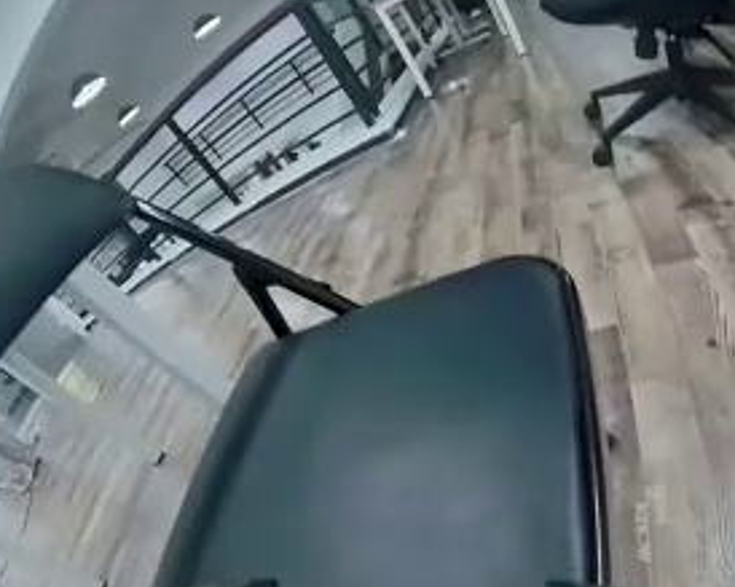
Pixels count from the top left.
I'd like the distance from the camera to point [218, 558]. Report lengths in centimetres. 25.6
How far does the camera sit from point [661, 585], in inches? 13.3
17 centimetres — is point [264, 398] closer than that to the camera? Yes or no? no
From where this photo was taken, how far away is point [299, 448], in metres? 0.298
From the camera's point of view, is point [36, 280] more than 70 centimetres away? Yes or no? no
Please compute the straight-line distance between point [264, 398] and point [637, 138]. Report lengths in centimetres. 133.9
